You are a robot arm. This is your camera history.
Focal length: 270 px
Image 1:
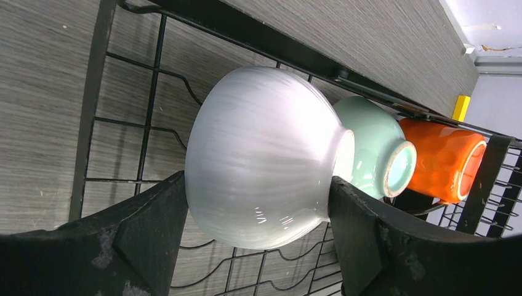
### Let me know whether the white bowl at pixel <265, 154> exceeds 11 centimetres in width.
No

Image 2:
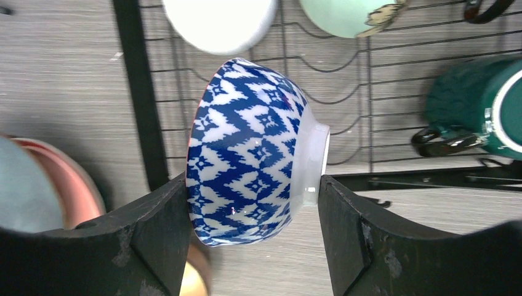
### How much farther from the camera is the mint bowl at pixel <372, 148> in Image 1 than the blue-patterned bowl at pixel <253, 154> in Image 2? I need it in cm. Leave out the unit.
11.3

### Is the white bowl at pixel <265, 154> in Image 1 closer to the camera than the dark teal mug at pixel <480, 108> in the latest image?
Yes

